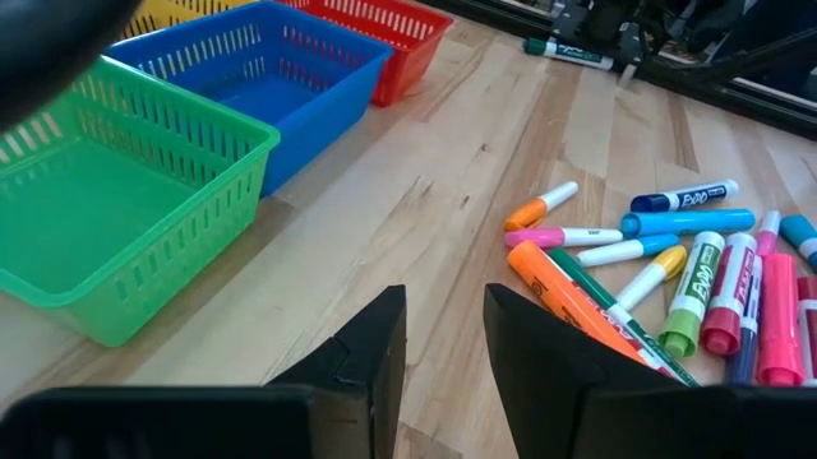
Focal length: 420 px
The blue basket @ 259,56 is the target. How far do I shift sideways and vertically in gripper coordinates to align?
Left 13.1 cm / up 7.6 cm.
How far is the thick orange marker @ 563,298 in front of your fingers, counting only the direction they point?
9.5 cm.
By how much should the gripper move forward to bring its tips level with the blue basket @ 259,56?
25.8 cm.
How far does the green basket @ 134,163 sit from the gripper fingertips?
21.4 cm.
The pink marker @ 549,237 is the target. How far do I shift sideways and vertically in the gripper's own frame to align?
Right 7.5 cm / down 3.4 cm.
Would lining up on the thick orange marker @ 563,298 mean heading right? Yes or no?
Yes.
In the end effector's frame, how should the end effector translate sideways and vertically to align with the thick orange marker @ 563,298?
Right 6.9 cm / down 5.0 cm.
